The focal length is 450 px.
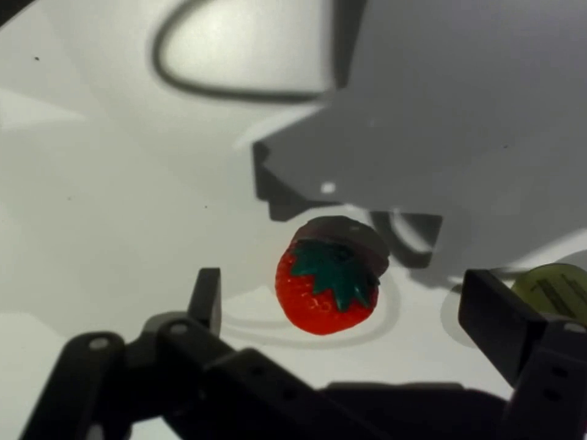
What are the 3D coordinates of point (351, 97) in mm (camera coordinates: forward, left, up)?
(182, -23, 49)

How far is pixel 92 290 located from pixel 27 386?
111mm

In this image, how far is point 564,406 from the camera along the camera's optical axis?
0.09 meters

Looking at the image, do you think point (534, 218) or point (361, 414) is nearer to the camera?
point (361, 414)

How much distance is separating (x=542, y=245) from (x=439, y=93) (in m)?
0.09

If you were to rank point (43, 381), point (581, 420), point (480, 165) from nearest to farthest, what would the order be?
point (581, 420) < point (480, 165) < point (43, 381)

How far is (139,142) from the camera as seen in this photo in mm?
199

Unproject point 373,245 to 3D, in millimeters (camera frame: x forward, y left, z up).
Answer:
(217, -38, -12)

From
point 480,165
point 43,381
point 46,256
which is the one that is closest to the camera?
point 480,165

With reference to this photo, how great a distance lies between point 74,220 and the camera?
0.733ft

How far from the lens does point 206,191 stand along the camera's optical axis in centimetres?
20.9

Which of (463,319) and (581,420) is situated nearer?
(581,420)

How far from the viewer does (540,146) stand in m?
0.19

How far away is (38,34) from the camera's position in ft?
0.58

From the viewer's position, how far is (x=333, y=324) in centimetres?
18.8

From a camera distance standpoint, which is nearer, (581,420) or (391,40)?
(581,420)

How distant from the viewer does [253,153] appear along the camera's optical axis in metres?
0.20

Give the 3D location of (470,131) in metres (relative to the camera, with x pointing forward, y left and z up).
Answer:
(0.186, -0.070, 0.035)

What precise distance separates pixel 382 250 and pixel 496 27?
0.10 meters

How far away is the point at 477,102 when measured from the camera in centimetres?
18.0

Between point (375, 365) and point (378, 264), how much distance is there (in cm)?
7.0

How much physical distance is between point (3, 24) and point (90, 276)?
0.424ft

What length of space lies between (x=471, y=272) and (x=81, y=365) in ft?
0.41
